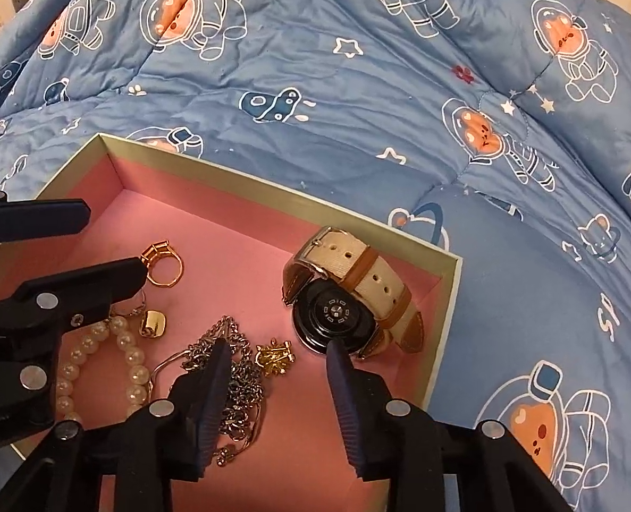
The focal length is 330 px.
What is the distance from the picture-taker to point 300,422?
0.13 m

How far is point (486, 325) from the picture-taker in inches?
5.81

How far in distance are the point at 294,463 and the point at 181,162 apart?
0.486 feet

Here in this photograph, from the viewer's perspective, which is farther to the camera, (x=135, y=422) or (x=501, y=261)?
(x=501, y=261)

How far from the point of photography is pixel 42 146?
203mm

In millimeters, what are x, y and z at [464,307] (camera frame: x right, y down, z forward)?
(76, 26, 153)

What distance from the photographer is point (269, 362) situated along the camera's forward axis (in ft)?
0.46

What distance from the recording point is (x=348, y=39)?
24.9 cm

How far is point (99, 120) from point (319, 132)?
18.9 centimetres

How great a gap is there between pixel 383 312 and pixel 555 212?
0.716 ft

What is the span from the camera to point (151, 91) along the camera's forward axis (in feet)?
0.80

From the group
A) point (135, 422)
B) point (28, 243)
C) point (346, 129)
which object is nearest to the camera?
point (135, 422)

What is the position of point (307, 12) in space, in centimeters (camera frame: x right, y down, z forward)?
(0.0, -22.3, 23.9)

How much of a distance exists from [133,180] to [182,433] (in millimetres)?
160

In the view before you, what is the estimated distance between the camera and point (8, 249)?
0.355 feet

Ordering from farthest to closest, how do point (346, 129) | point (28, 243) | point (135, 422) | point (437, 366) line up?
point (346, 129) > point (28, 243) > point (437, 366) > point (135, 422)

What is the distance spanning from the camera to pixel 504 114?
0.811 ft

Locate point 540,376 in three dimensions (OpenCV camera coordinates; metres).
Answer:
(0.119, 0.061, 0.132)

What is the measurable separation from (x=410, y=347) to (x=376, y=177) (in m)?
0.12

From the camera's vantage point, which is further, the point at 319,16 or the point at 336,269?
the point at 319,16

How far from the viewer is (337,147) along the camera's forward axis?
0.22 meters

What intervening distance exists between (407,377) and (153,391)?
11.3 centimetres

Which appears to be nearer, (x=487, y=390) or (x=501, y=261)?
(x=487, y=390)
